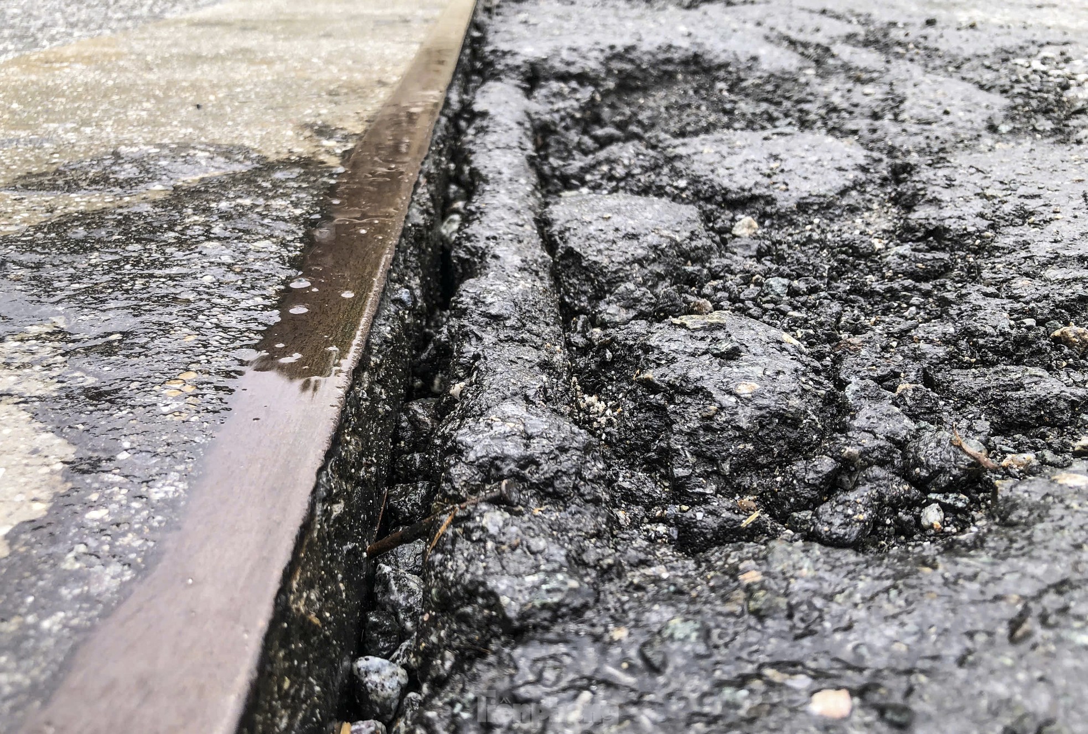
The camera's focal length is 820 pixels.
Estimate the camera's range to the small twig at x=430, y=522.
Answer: 0.33 m
